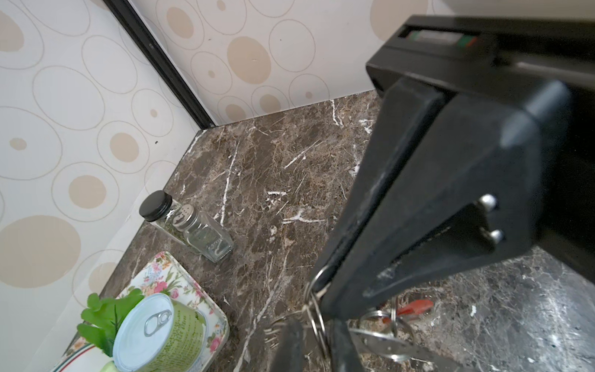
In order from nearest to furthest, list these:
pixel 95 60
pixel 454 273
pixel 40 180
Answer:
pixel 454 273 < pixel 40 180 < pixel 95 60

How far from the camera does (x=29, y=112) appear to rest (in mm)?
432

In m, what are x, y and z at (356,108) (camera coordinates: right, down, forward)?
(0.118, -0.144, 0.492)

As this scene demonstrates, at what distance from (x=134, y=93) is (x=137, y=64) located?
65mm

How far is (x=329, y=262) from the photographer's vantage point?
90 mm

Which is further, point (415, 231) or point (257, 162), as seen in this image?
point (257, 162)

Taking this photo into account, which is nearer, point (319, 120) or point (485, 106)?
point (485, 106)

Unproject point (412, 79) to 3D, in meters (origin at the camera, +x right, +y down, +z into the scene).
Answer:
(0.038, -0.033, 0.081)

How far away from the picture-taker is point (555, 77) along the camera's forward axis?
5.7 centimetres

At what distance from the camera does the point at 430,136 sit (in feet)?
0.224

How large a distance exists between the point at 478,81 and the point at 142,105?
2.261ft

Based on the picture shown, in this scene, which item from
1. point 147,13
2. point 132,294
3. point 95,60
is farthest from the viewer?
point 147,13

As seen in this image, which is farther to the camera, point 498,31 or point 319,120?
point 319,120

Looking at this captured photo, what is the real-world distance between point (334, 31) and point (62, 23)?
0.498 meters

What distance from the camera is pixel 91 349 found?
0.350 m

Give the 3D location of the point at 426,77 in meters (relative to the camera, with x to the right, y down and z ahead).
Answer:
(0.041, -0.032, 0.076)

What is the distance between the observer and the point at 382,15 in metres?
0.476

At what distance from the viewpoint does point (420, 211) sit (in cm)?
6.6

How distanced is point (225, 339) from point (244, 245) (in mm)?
124

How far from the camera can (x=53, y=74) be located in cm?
46.4

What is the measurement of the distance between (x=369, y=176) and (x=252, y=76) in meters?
0.616

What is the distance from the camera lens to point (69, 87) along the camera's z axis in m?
0.482

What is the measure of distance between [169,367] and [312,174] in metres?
0.302
